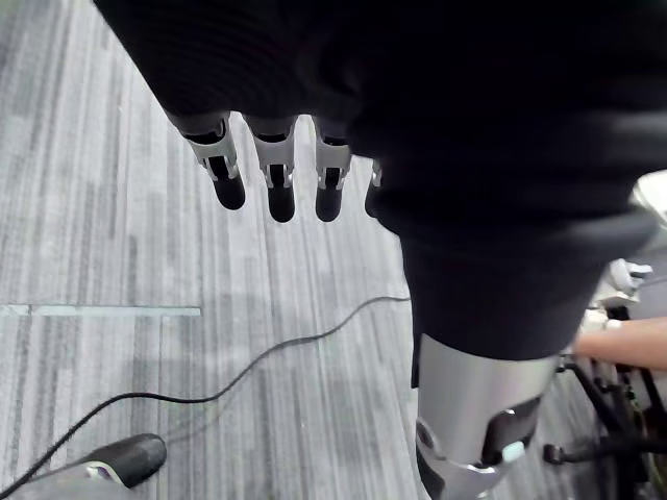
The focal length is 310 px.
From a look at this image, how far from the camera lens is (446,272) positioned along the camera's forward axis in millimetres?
82

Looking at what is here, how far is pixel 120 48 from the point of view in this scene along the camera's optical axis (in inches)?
26.98

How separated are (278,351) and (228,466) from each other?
21.0 cm

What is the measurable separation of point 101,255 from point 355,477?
657mm

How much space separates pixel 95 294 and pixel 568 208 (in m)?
0.646

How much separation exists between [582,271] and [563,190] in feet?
0.072

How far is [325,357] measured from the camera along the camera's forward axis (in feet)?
2.342

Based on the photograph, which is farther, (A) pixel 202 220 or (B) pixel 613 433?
(B) pixel 613 433

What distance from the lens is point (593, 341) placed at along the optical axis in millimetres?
927

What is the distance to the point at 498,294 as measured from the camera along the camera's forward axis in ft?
0.264

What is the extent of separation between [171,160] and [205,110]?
2.297 ft

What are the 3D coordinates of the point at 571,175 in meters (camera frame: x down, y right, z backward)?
(-0.016, 0.044, -0.060)

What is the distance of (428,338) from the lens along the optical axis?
10.3 centimetres

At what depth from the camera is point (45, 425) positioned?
43.7cm

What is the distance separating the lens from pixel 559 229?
0.066 meters

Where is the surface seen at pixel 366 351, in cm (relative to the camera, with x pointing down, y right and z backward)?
(22.7, 6.3, -78.0)

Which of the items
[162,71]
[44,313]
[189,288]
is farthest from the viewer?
[189,288]

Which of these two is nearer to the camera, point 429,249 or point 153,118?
point 429,249

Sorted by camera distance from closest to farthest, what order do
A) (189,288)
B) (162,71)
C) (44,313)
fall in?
(162,71), (44,313), (189,288)

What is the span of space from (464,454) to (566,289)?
0.075 m

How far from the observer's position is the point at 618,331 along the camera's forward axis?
2.930 ft

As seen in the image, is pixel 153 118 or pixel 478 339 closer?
pixel 478 339

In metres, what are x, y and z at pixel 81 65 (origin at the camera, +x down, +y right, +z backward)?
(-0.395, -0.524, -0.631)
